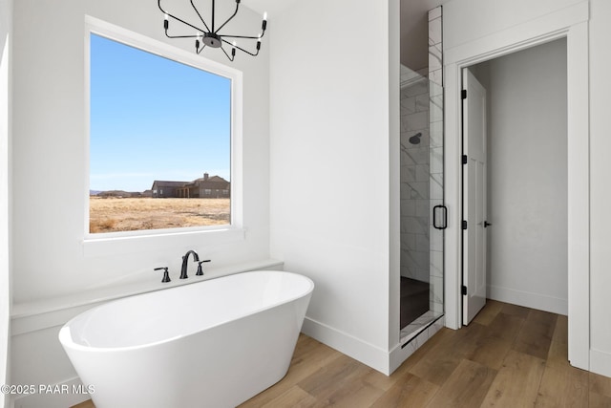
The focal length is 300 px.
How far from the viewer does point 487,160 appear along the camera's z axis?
3.43 m

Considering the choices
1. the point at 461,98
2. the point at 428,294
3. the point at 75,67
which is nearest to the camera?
the point at 75,67

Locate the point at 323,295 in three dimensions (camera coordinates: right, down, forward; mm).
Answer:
(152, 787, 2562)

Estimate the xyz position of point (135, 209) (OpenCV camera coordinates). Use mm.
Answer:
(-1338, 45, 2342)

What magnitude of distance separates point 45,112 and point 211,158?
1.20m

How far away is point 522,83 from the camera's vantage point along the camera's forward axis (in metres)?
3.24

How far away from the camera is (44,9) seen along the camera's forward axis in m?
1.83

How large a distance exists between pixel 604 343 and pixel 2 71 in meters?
3.56

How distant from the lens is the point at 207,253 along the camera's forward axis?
260cm

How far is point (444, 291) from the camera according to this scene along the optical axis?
9.18 feet

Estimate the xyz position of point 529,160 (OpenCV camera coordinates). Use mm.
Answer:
(2401, -471, 3199)

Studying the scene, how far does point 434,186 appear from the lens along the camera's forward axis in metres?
2.85

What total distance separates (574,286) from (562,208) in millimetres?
1250

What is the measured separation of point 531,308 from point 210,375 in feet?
10.9

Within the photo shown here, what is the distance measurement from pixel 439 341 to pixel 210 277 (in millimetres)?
1979

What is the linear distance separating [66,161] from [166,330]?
129 cm

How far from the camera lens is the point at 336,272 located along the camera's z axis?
2.46 m

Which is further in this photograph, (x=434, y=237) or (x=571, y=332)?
(x=434, y=237)

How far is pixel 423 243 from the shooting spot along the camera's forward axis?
3301 mm

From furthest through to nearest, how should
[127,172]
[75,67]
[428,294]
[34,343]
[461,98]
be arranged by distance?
1. [428,294]
2. [461,98]
3. [127,172]
4. [75,67]
5. [34,343]

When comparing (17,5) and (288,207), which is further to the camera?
(288,207)

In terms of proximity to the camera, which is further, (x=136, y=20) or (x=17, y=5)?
(x=136, y=20)

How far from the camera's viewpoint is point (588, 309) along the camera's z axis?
206 cm
